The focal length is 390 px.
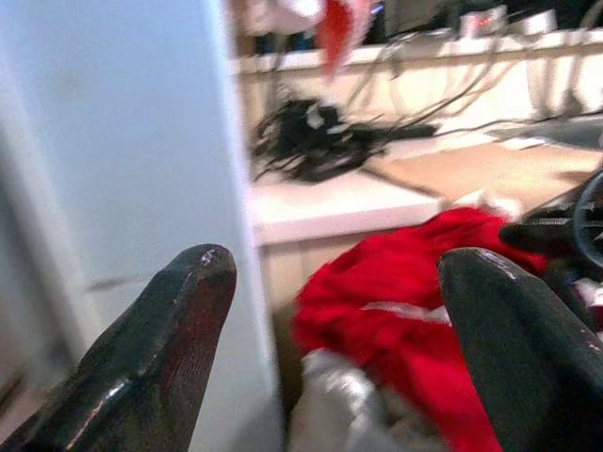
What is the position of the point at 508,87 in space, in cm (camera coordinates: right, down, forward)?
(52.3, -37.7, 95.1)

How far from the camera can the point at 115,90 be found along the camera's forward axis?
23.5cm

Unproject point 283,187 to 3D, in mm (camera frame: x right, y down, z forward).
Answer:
(-40, -83, 698)

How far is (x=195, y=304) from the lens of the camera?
0.240 ft

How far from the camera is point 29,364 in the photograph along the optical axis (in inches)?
11.26

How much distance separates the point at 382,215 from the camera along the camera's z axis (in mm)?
562

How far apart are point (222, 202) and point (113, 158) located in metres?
0.078

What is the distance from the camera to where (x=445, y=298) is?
0.101 metres

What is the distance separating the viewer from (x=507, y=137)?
0.870 m

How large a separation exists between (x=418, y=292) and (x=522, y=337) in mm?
331

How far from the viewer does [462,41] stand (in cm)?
89.9

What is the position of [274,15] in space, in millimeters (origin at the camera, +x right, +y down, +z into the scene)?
(-26, -187, 317)

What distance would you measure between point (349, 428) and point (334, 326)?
0.084 metres

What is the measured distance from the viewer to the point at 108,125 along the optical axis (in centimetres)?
24.1

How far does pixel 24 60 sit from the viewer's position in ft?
0.718

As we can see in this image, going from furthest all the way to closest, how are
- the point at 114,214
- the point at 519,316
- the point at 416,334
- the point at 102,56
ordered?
1. the point at 416,334
2. the point at 114,214
3. the point at 102,56
4. the point at 519,316

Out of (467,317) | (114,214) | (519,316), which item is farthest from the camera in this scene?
(114,214)

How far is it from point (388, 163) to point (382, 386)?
552 millimetres

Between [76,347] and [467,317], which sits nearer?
[467,317]

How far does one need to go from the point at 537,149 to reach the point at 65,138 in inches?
33.08

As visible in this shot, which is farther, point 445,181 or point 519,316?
point 445,181

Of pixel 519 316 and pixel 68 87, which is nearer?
pixel 519 316

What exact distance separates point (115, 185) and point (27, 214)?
2.27 inches
